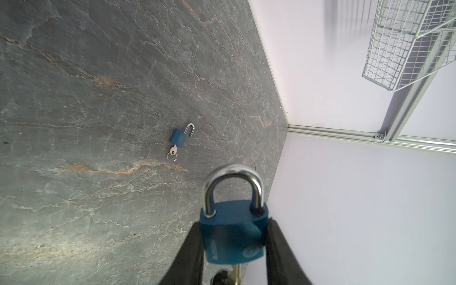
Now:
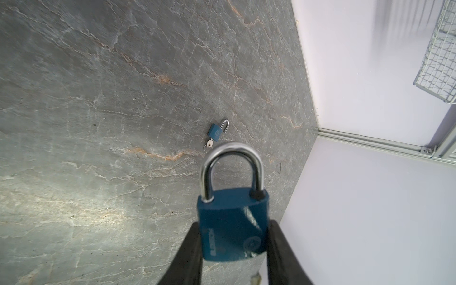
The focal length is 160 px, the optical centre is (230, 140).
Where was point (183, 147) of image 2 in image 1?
[141, 157]
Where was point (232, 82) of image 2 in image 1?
[193, 83]
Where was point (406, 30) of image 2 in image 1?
[351, 29]
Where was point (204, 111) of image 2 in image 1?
[163, 116]
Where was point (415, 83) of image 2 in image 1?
[363, 75]
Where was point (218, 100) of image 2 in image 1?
[178, 103]
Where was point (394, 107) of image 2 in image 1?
[349, 99]
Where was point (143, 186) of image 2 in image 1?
[91, 210]
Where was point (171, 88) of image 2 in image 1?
[117, 92]
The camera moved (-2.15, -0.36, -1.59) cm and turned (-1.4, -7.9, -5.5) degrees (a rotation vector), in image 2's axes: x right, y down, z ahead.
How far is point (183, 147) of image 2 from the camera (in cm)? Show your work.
In image 1: (141, 157)
Lens distortion: small
Corrected for the turn = (141, 157) rotated by (1.4, 7.9, 5.5) degrees = (167, 145)
Parallax in x = 167 − 183 = -16 px
Pixels from centre = 167 − 230 = -63 px
Depth = (focal length × move right − pixels from centre × move ahead) ÷ parallax = (160 × (-2.15) − (-63) × (-1.59)) ÷ (-16) = (-344 − 100.17) ÷ (-16) = -444.17 ÷ (-16) = 27.8 cm
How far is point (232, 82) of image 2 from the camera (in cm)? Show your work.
In image 1: (193, 83)
Lens distortion: small
Corrected for the turn = (193, 83) rotated by (1.4, 7.9, 5.5) degrees = (221, 78)
Parallax in x = 221 − 232 = -11 px
Pixels from centre = 221 − 230 = -9 px
Depth = (focal length × move right − pixels from centre × move ahead) ÷ parallax = (160 × (-2.15) − (-9) × (-1.59)) ÷ (-11) = (-344 − 14.31) ÷ (-11) = -358.31 ÷ (-11) = 32.6 cm
